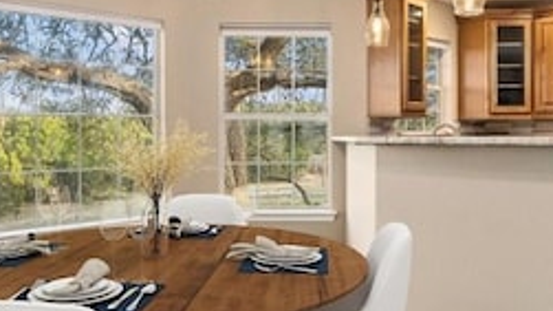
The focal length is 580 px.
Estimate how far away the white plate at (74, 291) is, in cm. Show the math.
Opposite edges: (28, 289), (122, 291)
Real size ~ 25.0 cm
Size in pixels = sqrt((122 - 28)**2 + (291 - 289)**2) = 94 px
Depth = focal length * real size / size in pixels = 580 * 25.0 / 94 = 154.3 cm
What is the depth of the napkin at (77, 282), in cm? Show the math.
Opposite edges: (45, 297), (106, 261)
Real size ~ 19.3 cm
Size in pixels = sqrt((106 - 45)**2 + (297 - 261)**2) = 71 px
Depth = focal length * real size / size in pixels = 580 * 19.3 / 71 = 157.7 cm
